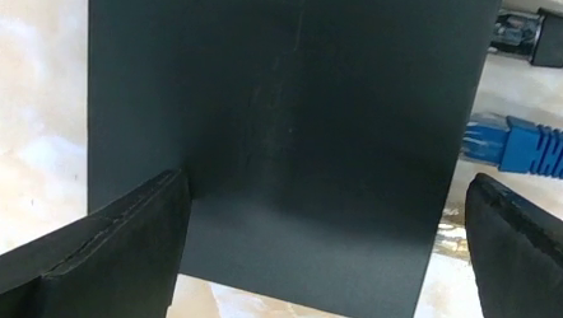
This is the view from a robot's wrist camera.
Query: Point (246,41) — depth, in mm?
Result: Point (246,41) sits about 133 millimetres away.
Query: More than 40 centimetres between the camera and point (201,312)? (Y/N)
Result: N
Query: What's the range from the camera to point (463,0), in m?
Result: About 0.117 metres from the camera.
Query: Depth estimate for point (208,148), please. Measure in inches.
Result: 5.8 inches from the camera.
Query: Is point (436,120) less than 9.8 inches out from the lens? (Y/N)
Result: Y
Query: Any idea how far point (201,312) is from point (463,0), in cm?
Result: roughly 14.5 centimetres
